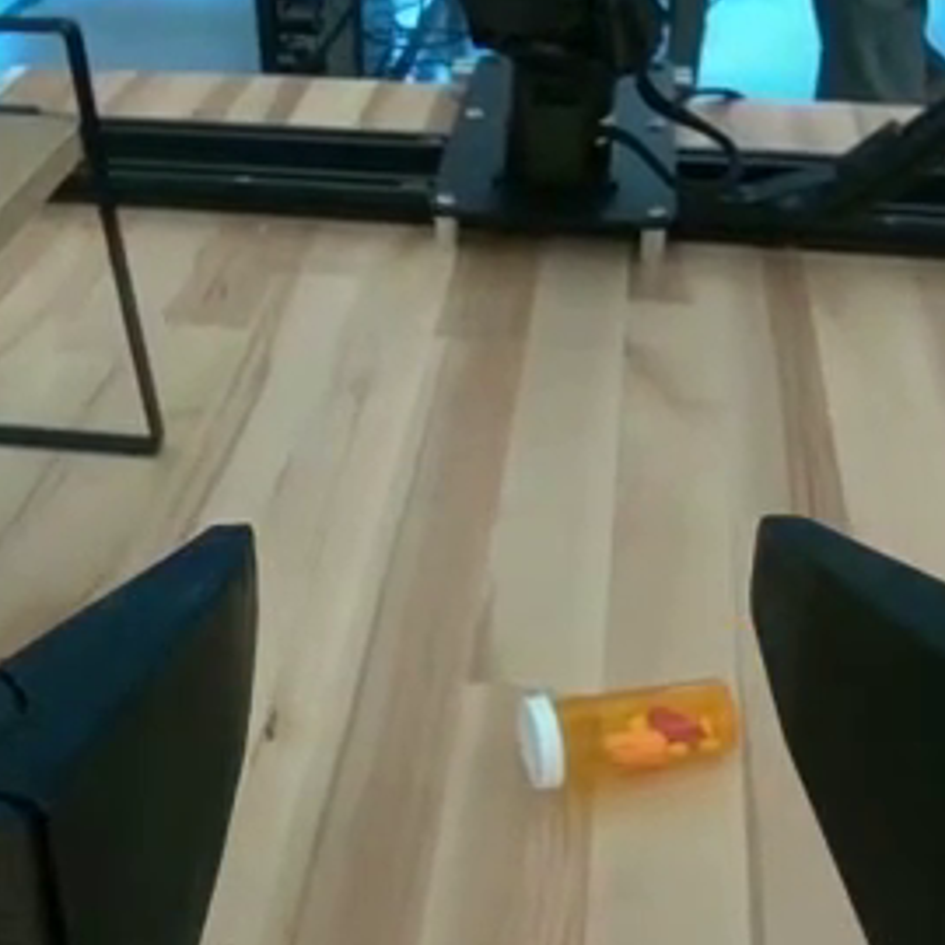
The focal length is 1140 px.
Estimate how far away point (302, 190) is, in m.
0.63
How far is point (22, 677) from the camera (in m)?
0.07
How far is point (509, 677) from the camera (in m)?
0.38
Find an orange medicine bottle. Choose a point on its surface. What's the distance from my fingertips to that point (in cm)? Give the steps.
Where the fingertips would meet: pixel (505, 573), depth ≈ 11.0 cm
Orange medicine bottle: pixel (642, 729), depth ≈ 34.3 cm
Forward = object depth - fingertip depth = 34.3 - 11.0 = 23.3 cm
Right of the fingertips ≈ 6.3 cm
Down from the fingertips ≈ 8.9 cm
Distance = sqrt(forward^2 + right^2 + down^2) = sqrt(23.3^2 + 6.3^2 + 8.9^2) = 25.7 cm
